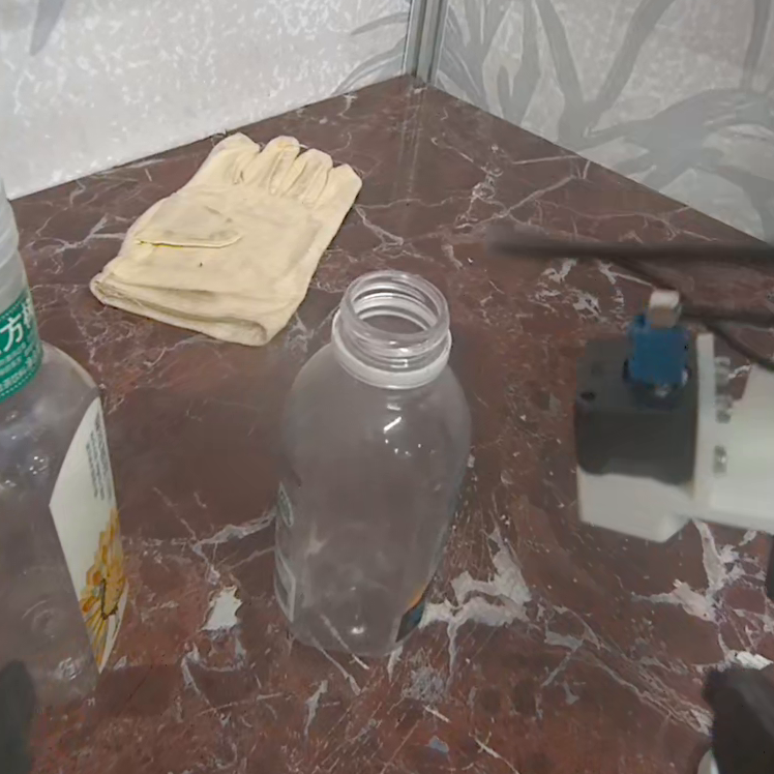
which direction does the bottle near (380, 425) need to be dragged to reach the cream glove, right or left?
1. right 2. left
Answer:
2.
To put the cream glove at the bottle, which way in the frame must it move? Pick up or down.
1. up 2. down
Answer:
2.
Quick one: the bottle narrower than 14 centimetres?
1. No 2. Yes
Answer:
2.
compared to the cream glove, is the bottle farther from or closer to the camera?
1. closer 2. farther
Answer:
1.
